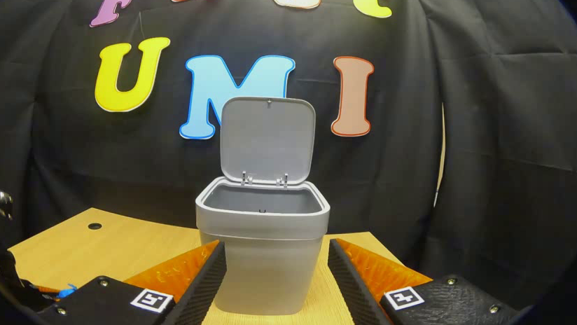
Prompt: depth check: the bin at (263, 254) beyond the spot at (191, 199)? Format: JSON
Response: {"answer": false}

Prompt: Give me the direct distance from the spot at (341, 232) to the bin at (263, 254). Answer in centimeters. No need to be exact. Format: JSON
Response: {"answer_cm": 58}

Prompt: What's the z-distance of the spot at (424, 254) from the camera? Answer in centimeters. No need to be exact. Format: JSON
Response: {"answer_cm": 69}

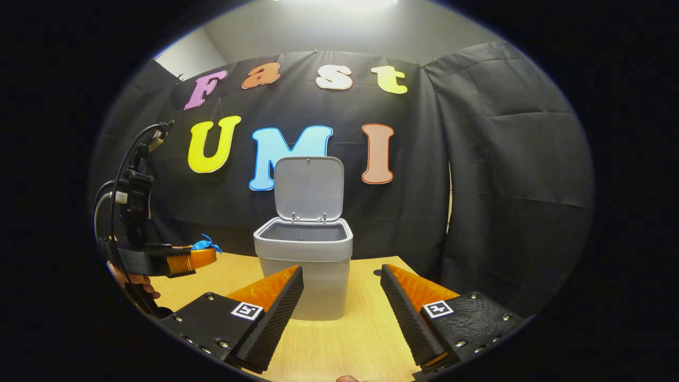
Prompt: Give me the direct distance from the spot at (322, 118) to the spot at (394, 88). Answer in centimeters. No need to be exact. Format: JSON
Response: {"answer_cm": 45}

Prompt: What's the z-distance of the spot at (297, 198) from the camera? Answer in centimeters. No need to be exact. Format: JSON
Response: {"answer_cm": 46}

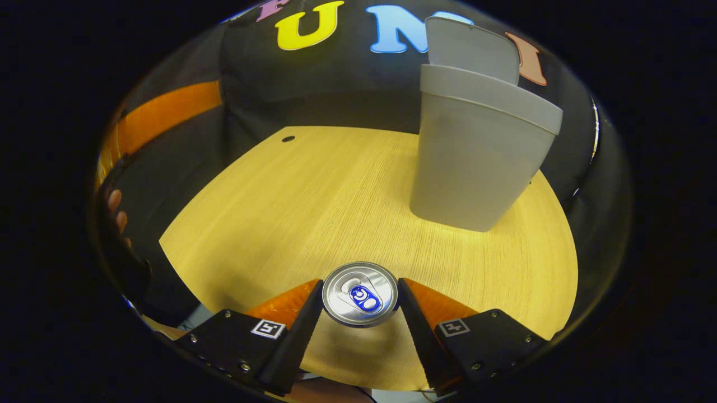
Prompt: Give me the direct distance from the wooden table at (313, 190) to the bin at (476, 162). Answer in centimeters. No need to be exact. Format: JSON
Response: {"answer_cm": 31}

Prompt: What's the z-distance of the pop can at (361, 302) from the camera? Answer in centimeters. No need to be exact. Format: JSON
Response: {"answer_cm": 12}

